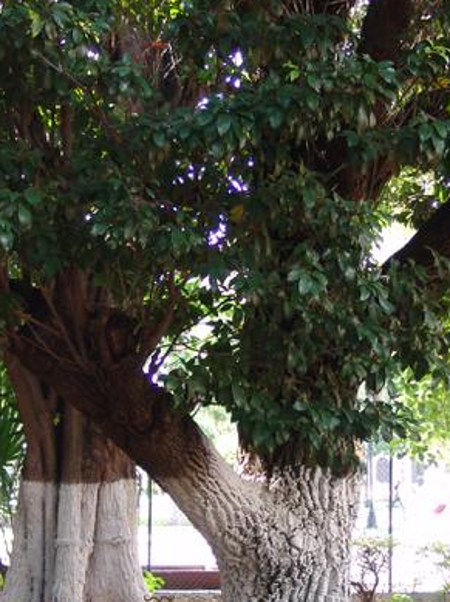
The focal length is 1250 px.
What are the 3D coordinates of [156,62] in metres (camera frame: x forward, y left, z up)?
(7.62, 0.41, 1.43)

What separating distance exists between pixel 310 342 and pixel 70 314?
1.44 metres

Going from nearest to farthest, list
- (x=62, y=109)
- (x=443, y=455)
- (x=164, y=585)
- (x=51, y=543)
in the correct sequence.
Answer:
(x=62, y=109) < (x=51, y=543) < (x=164, y=585) < (x=443, y=455)

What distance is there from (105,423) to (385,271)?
1.62 metres

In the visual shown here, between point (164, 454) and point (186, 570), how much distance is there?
11309 mm

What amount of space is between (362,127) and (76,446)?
20.7ft

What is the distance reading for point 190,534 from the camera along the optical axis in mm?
33848

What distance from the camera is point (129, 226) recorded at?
5252mm

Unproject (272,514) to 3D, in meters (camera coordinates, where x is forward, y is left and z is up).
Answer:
(6.27, -0.24, -1.08)

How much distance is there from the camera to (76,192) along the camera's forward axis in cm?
565

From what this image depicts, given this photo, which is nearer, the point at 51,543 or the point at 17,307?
the point at 17,307

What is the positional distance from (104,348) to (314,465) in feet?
4.12

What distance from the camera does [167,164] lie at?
5874 mm

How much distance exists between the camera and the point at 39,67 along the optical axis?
570cm

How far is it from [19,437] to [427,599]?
19.0 feet

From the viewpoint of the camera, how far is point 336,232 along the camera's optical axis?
214 inches

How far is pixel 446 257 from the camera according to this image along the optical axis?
20.5 ft

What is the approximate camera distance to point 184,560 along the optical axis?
24.5m

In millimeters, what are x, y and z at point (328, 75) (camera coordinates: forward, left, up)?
(5351, -444, 963)

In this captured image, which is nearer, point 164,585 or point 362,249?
point 362,249

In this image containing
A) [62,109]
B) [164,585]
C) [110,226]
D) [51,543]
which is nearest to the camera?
[110,226]

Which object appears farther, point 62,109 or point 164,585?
point 164,585

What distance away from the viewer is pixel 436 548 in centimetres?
1537
